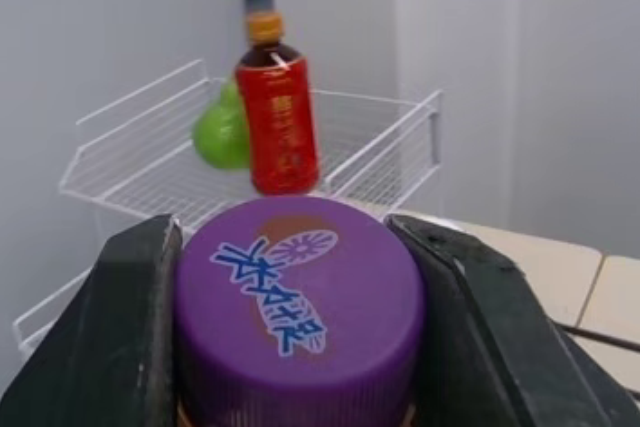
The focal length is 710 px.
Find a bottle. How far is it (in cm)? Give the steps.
Pixel: (270, 73)
Edges: (246, 106), (309, 98)
Size in pixels = √((309 − 246)² + (106 − 98)²) = 64 px
True size ≈ 5.1 cm
Depth = focal length × true size ÷ size in pixels = 710 × 5.1 ÷ 64 = 56.6 cm
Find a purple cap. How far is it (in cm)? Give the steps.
Pixel: (299, 290)
Edges: (178, 334), (420, 334)
Size in pixels = 420 − 178 = 242 px
True size ≈ 2.6 cm
Depth = focal length × true size ÷ size in pixels = 710 × 2.6 ÷ 242 = 7.6 cm
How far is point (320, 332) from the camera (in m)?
0.08
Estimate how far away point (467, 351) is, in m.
0.07
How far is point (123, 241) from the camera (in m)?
0.09
